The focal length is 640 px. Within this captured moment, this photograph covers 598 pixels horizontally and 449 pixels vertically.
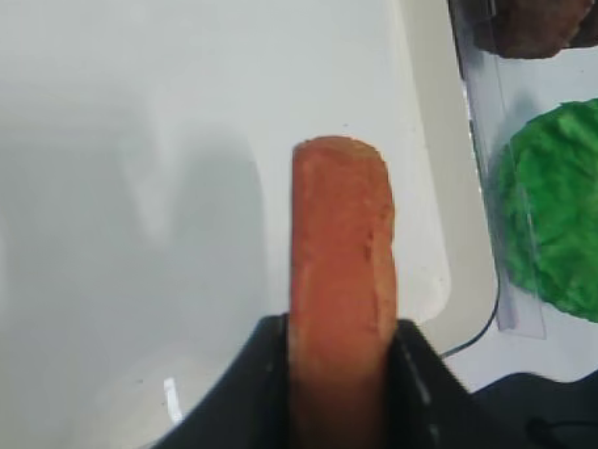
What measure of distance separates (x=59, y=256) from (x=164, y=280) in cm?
3.9

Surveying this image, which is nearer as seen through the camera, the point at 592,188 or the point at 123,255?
the point at 123,255

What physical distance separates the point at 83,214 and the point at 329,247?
16.8 cm

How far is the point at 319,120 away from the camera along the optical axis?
28.9 centimetres

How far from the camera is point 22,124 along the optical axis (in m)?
0.232

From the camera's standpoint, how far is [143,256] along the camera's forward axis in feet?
0.828

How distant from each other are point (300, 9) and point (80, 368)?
0.172 meters

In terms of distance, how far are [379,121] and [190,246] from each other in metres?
0.110

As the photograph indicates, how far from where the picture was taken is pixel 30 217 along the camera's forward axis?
23.4cm

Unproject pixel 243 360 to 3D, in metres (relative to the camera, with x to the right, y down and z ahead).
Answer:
(-0.008, 0.021, 0.100)

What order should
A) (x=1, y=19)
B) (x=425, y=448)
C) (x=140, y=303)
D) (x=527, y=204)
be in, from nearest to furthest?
(x=425, y=448) → (x=1, y=19) → (x=140, y=303) → (x=527, y=204)

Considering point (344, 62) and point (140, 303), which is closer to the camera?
point (140, 303)

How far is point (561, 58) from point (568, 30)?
0.115 m

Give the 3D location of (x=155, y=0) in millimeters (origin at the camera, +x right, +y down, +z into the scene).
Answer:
(-56, -88, 253)

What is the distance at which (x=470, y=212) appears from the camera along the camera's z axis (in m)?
0.313

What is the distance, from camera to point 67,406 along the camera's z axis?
0.791 feet

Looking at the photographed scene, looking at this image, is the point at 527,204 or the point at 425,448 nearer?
the point at 425,448

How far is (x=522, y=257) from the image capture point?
33.0cm

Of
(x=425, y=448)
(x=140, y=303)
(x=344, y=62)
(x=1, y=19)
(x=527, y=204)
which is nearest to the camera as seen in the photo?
(x=425, y=448)

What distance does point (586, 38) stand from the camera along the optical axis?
0.942 feet

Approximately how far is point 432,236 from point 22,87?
7.72 inches

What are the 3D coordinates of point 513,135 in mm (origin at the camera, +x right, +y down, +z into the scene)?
(114, -47, 335)

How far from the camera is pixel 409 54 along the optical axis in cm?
31.2
